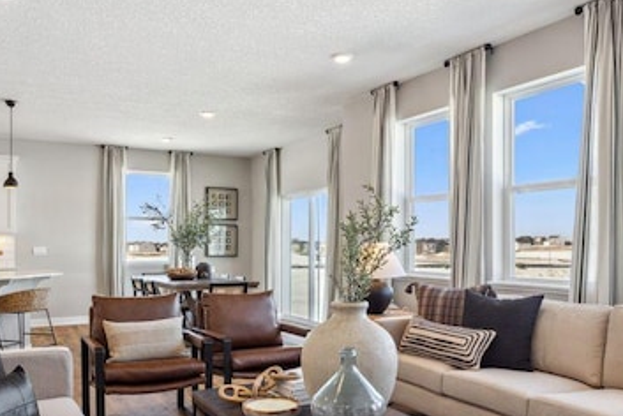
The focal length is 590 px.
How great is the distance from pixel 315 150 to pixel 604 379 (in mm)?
5781

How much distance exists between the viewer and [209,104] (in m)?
6.63

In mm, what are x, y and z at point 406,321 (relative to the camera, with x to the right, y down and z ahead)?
(680, 816, 4145)

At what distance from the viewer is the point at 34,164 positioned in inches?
344

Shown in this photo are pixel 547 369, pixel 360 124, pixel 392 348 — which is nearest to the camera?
pixel 392 348

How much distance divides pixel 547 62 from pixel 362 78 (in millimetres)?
1826

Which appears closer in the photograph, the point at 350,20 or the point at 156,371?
the point at 156,371

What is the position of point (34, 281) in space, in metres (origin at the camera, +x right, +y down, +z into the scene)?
(-3.25, 0.87, 6.89)

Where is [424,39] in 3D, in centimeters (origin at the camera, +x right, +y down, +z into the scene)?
(88, -131, 465)

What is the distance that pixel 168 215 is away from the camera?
31.6 ft

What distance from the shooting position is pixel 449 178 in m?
5.29

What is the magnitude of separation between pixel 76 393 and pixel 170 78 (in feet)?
9.58

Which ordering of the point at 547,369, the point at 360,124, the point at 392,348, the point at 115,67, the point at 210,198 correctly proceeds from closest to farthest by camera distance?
1. the point at 392,348
2. the point at 547,369
3. the point at 115,67
4. the point at 360,124
5. the point at 210,198

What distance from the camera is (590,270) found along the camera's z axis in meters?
3.88

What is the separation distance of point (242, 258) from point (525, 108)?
6.47 metres

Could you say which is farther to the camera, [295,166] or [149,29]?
[295,166]

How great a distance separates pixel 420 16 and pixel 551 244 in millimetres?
1986

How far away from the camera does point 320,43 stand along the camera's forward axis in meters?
4.67

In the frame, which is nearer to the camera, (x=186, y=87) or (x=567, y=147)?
(x=567, y=147)

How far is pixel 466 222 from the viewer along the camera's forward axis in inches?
192

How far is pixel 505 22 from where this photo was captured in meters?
4.30

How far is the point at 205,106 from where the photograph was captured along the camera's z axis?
6.70 metres

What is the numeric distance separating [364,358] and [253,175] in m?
8.16
